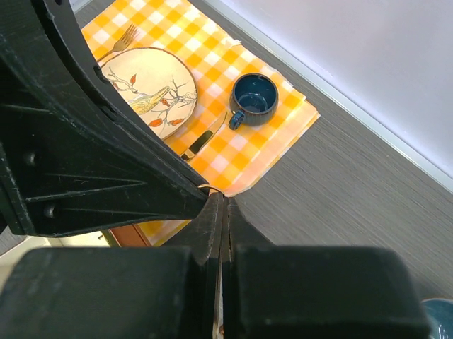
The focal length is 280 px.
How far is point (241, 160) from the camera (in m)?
0.496
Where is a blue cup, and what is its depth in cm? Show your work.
Position in the image: (253, 98)
Edges: (252, 125), (255, 73)
Apparent span = sqrt((255 - 252)^2 + (125 - 73)^2) = 52 px
Actual span: about 9.0 cm
Depth = focal length * actual span / apparent span = 280 * 9.0 / 52 = 48.5 cm
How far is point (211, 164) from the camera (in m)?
0.494
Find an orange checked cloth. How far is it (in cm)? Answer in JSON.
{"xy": [236, 157], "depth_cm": 49.7}
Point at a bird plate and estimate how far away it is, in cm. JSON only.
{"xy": [151, 79], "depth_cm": 52.4}
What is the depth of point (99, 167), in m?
0.120
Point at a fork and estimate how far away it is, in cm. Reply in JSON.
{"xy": [128, 37], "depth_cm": 55.3}
